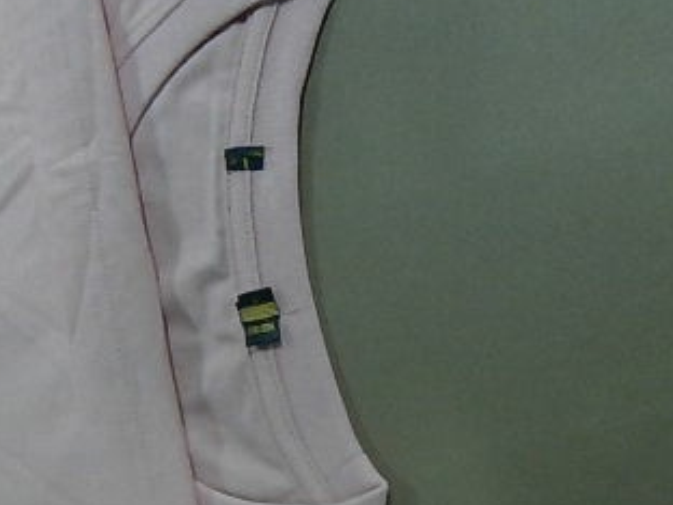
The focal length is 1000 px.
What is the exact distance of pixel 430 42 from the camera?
29.7 cm

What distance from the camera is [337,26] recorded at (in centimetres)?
30.9

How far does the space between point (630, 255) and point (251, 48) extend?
0.13 meters

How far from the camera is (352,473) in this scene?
289mm

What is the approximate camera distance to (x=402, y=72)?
299mm

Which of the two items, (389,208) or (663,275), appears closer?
(663,275)

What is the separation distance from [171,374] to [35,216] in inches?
2.76

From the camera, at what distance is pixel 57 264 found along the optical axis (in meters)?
0.33

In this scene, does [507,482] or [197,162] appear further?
[197,162]

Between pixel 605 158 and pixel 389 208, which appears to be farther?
pixel 389 208

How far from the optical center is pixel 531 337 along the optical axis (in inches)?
10.92

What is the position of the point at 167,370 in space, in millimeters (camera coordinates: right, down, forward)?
(-51, 36, 312)

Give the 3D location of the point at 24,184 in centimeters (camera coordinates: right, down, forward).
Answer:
(-10.0, -2.2, 33.7)

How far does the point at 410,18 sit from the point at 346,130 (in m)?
0.04

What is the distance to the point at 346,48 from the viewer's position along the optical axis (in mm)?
307

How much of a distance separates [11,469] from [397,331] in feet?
0.43

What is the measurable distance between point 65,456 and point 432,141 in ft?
0.49

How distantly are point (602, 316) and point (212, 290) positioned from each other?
0.390ft

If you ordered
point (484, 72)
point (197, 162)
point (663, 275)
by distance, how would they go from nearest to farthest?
1. point (663, 275)
2. point (484, 72)
3. point (197, 162)

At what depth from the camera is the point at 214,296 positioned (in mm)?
312

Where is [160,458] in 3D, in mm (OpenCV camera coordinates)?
(-52, 61, 305)

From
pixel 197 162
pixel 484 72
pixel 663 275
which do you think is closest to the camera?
pixel 663 275

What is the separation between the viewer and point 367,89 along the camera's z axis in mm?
303
